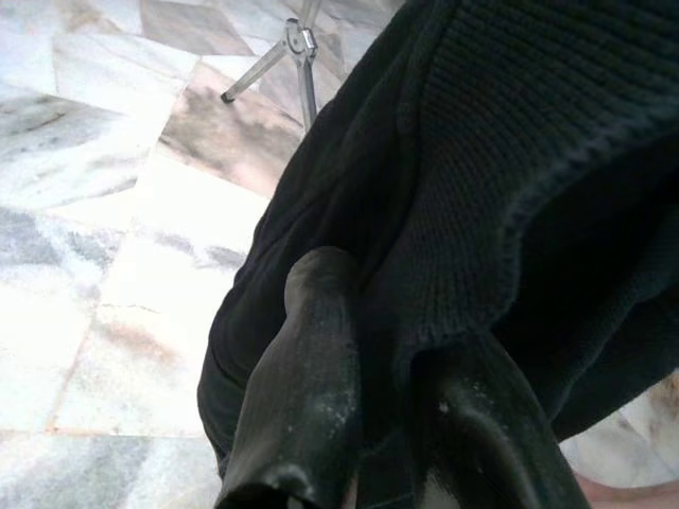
Distance of the spot at pixel column 128, row 121 from the lens? Use meters.
0.910 m.
Do you think the spot at pixel column 100, row 88 or the spot at pixel column 86, row 262 is closer to the camera?
That's the spot at pixel column 86, row 262.
how far is it the spot at pixel column 128, row 121 to the spot at pixel column 100, row 88
Use meters.
It comes to 0.117 m.
The spot at pixel column 97, row 330 is less than 0.5 m from camera, true? (yes/no)
no
Which is nearer in depth, the spot at pixel column 56, row 404 or the spot at pixel column 44, row 185?
That's the spot at pixel column 56, row 404.
